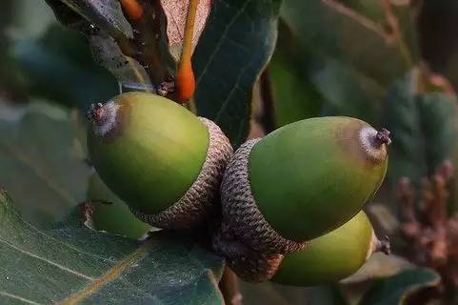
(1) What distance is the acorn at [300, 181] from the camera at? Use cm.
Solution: Approximately 16.6 cm.
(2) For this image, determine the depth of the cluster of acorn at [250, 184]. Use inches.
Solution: 6.8 in, roughly.
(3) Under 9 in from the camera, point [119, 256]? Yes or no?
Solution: yes
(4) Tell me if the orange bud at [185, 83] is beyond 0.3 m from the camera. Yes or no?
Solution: no
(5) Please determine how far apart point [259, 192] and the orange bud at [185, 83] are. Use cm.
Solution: approx 2.0 cm
